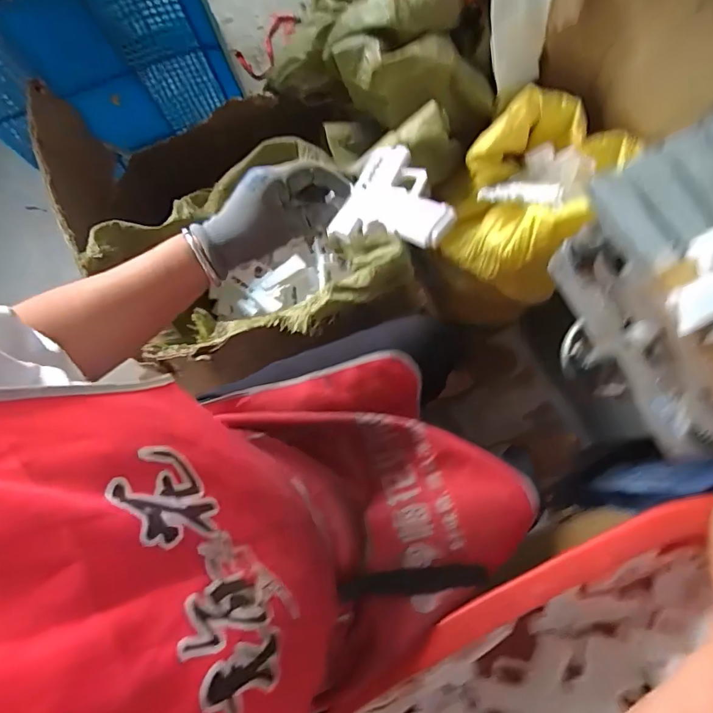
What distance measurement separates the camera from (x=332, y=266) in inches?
31.09

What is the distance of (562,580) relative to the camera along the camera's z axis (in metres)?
0.493

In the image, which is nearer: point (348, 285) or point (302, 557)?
point (302, 557)

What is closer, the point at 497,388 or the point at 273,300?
the point at 273,300

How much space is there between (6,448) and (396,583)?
0.410 metres

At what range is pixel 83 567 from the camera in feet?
0.649

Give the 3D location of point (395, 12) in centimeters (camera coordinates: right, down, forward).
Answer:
(6.3, -52.9, 72.3)

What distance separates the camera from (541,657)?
2.049 feet

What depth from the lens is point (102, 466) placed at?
24.5cm

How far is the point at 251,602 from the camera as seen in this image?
260 millimetres

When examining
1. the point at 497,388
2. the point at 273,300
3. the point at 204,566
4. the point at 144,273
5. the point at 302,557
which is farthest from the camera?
the point at 497,388

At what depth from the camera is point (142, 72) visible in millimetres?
978

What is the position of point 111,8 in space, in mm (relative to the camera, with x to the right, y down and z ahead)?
(-422, -602, 846)

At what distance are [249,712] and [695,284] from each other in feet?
1.140

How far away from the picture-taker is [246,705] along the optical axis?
0.221 metres

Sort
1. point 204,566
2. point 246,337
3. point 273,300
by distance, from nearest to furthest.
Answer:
point 204,566 → point 246,337 → point 273,300

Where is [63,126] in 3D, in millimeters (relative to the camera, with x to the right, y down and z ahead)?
(-526, -414, 879)

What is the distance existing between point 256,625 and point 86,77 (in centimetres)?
104.6

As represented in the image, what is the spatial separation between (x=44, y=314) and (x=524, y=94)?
700 millimetres

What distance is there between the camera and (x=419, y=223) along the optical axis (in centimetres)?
41.4

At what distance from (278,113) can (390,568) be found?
0.888 meters

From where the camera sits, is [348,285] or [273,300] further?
[273,300]

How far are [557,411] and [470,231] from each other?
49.2cm
